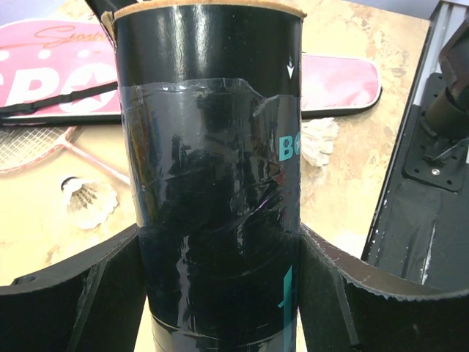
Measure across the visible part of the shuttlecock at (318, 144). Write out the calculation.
Actual size ~ 6.4 cm
Edge pixels: (317, 166), (320, 119)
Apparent size = sqrt((320 - 317)**2 + (166 - 119)**2) = 47 px
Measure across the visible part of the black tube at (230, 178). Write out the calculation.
Actual size ~ 5.6 cm
Edge pixels: (133, 178), (299, 178)
Apparent size = 299 - 133 = 166 px
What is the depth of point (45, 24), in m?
0.509
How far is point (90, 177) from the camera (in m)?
0.405
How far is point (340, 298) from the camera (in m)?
0.079
